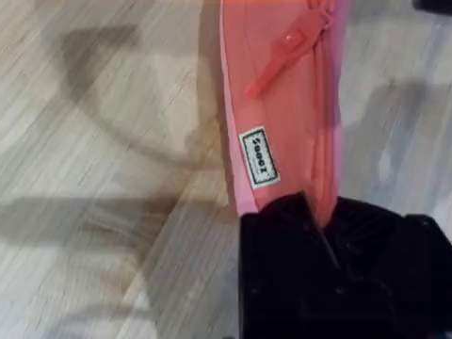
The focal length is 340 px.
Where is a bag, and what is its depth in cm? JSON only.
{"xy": [282, 36], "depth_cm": 19.2}
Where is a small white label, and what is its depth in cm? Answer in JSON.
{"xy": [264, 174], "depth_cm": 20.9}
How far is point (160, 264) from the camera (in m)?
0.23
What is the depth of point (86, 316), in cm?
20.9
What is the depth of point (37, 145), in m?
0.22
